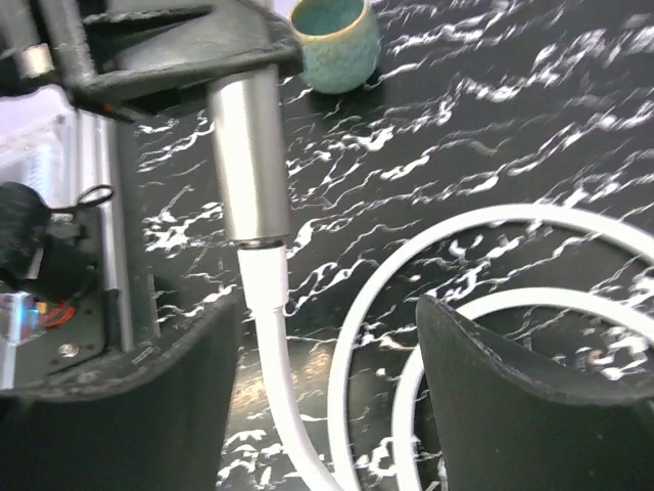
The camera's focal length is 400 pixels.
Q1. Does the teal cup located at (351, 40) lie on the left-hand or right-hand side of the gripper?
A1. Right.

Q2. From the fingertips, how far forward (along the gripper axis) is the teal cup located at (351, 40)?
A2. 0.365 m.

